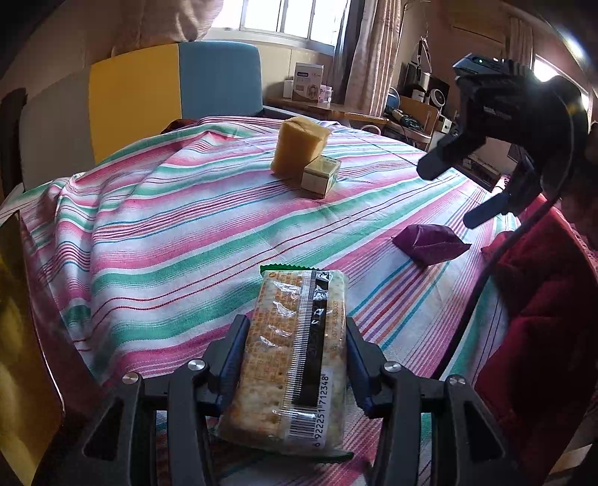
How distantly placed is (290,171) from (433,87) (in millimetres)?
2573

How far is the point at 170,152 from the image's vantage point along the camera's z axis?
309mm

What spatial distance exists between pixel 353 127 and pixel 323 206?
3.486ft

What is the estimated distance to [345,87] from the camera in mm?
1248

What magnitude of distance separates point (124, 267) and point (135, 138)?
81.3 cm

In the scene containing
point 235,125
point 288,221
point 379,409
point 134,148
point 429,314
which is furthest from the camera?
point 235,125

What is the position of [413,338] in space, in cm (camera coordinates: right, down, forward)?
(7.6, 5.0, 12.7)

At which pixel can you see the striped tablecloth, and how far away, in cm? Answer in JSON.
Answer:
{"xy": [168, 231], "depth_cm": 17.4}

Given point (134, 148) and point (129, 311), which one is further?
point (134, 148)

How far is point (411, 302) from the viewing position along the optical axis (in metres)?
0.149

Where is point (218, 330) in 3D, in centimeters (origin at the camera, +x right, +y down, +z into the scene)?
(-4.2, 3.9, 11.8)

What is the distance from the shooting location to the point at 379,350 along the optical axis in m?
0.087

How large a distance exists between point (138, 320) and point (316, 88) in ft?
4.301

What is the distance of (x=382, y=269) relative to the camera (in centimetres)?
17.0

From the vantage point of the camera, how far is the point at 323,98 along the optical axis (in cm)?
112.1

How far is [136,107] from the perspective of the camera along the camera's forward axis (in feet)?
1.803

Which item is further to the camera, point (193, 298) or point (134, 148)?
point (134, 148)

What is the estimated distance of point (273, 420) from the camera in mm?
73

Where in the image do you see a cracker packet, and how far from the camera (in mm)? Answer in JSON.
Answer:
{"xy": [295, 355], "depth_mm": 95}
